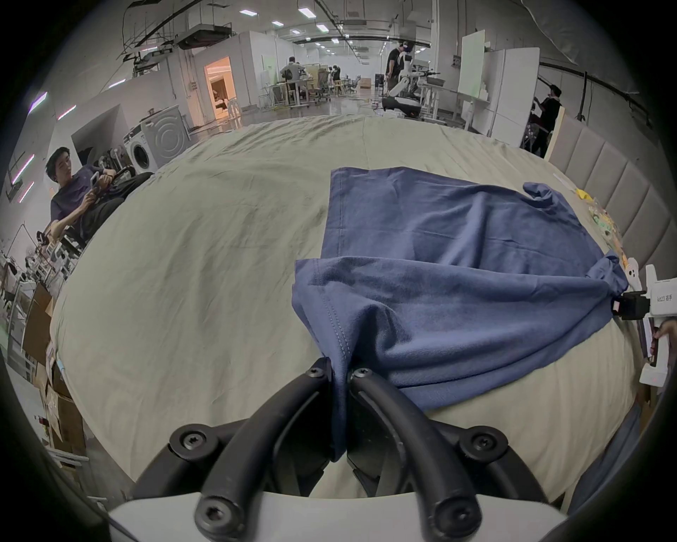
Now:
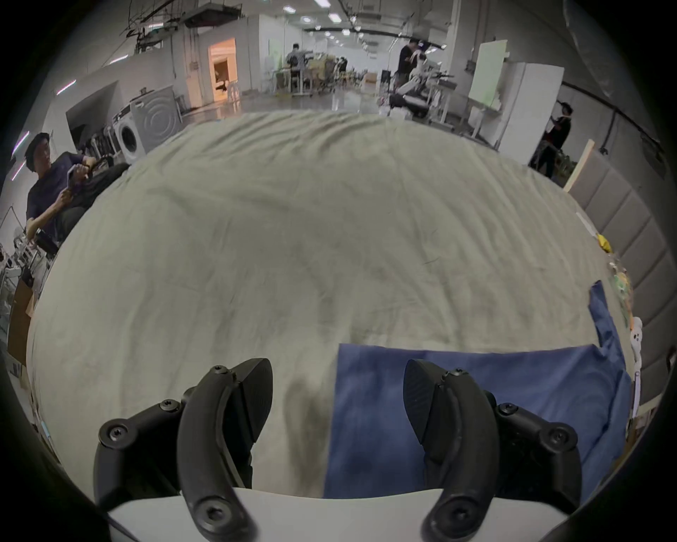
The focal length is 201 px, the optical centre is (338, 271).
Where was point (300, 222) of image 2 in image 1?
[300, 173]
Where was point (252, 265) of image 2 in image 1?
[272, 191]
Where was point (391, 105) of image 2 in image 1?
[384, 108]
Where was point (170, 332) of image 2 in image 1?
[220, 224]
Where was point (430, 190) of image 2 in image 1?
[388, 153]
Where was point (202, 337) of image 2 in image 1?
[242, 221]
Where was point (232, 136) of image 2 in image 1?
[247, 140]
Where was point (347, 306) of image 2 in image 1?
[324, 198]
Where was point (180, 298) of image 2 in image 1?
[227, 210]
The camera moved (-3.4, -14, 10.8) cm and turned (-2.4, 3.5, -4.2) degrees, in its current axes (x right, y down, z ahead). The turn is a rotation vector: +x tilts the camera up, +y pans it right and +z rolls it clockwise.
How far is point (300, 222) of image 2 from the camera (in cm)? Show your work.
In image 1: (300, 173)
Lens distortion: too large to triangulate
Estimated depth ≈ 20.2 cm
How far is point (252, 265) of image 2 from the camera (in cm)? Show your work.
In image 1: (272, 191)
Lens distortion: too large to triangulate
Estimated depth ≈ 16.9 cm
